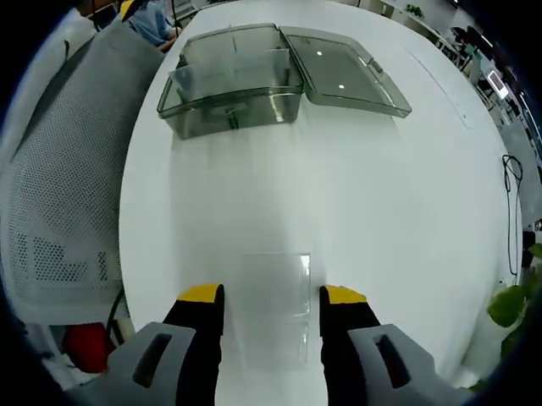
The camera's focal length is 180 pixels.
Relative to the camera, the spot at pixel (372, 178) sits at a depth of 13.9 centimetres.
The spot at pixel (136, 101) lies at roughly 17.9 centimetres from the camera.
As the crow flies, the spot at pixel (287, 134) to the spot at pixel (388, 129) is 11.4 centimetres.
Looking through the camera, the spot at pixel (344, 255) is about 12.6 centimetres away.
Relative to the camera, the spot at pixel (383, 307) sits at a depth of 11.4 centimetres.
